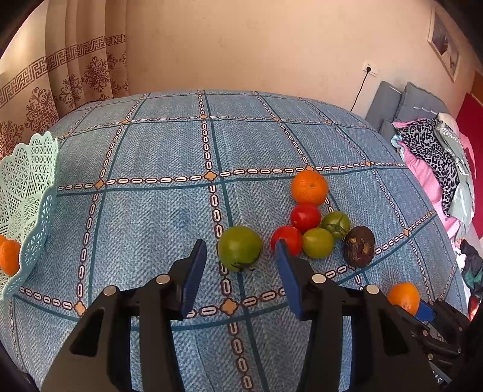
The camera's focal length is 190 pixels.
Operator: After spinning the image half a turn, is the dark wrinkled fruit @ (359,246) on the left-hand side?
Robot: Yes.
Operator: Turned upside down by a half turn, would the image show the dark wrinkled fruit @ (359,246) in its left half?
Robot: Yes.
